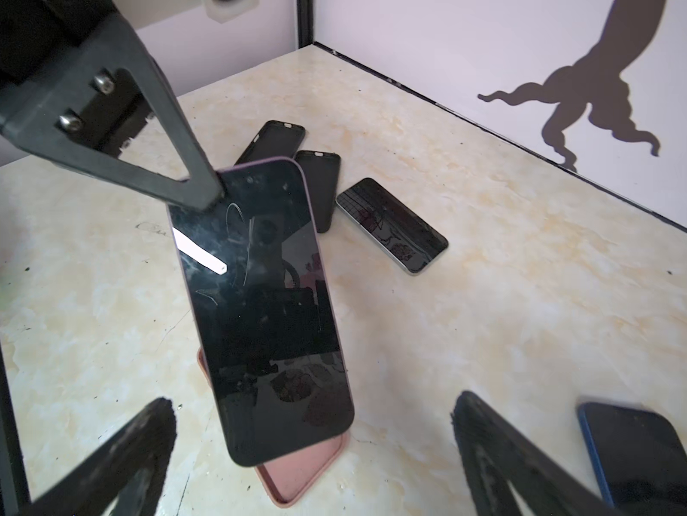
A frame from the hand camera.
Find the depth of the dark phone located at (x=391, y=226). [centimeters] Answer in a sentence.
Along the camera's viewing axis, the dark phone located at (x=391, y=226) is 38 centimeters out.
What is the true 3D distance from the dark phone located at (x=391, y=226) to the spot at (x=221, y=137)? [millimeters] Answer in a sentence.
The distance of the dark phone located at (x=391, y=226) from the spot at (x=221, y=137) is about 323 millimeters.
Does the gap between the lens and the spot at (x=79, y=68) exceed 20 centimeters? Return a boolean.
false
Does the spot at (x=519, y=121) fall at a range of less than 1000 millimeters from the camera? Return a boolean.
true
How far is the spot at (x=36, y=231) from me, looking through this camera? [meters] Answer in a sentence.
The distance between the lens and the spot at (x=36, y=231) is 0.34 meters.
